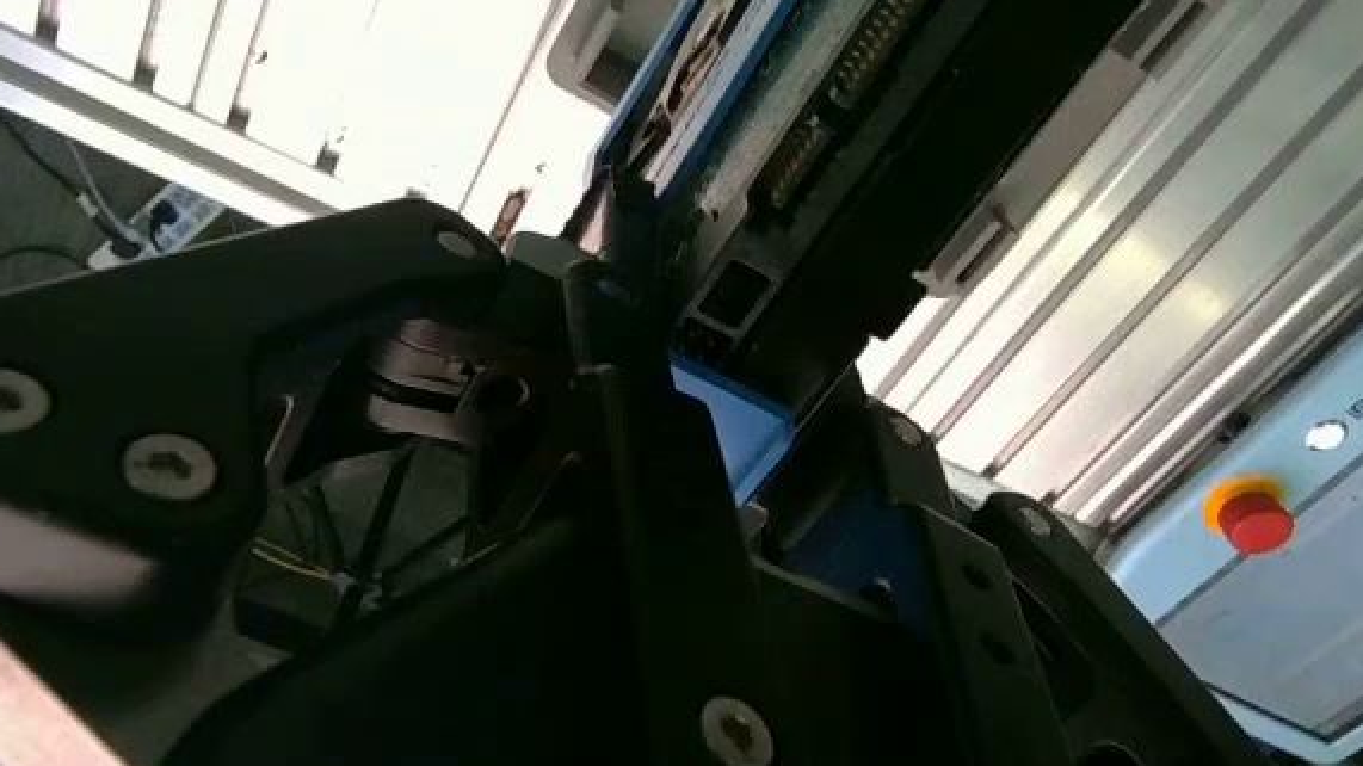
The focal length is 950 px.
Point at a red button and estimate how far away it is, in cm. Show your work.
Pixel: (1256, 526)
Endpoints: (1231, 499), (1280, 548)
Apparent size = √((1280 − 1231)² + (548 − 499)²) = 69 px
True size ≈ 3.1 cm
Depth = focal length × true size ÷ apparent size = 950 × 3.1 ÷ 69 = 42.7 cm
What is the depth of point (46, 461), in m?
0.063
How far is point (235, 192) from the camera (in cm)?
41.6
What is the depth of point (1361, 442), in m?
0.433
